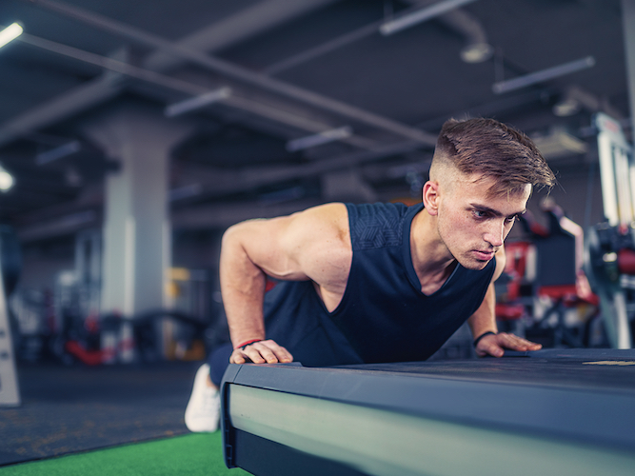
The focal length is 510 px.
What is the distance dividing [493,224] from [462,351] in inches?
155

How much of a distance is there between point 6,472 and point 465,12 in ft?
16.2

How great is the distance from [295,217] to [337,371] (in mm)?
571

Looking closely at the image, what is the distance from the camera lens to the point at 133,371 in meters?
4.77

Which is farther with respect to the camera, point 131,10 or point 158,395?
point 131,10

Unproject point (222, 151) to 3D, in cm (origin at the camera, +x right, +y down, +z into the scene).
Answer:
(-160, -145, 866)

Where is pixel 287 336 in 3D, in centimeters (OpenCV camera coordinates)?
(-8, 26, 137)

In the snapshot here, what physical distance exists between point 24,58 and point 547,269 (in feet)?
18.2

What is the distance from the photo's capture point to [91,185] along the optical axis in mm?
10513

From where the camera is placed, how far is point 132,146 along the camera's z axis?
22.6ft

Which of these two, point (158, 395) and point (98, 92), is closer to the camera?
point (158, 395)

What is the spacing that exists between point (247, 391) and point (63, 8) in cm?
439

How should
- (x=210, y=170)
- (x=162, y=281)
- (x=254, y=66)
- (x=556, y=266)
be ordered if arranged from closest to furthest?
(x=556, y=266) → (x=254, y=66) → (x=162, y=281) → (x=210, y=170)

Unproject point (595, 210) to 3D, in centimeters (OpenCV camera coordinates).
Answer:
(165, -16, 301)

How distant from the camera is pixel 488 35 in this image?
209 inches

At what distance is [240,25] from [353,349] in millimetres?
4423

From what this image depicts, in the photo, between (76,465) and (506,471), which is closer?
(506,471)

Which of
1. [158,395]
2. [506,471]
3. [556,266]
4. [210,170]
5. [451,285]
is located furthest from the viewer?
[210,170]

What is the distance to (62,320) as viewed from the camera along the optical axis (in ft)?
26.7

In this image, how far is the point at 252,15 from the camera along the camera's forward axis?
15.9 ft

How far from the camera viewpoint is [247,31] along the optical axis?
5.00m

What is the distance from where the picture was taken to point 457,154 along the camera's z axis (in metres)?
1.00

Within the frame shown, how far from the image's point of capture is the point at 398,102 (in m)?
6.98
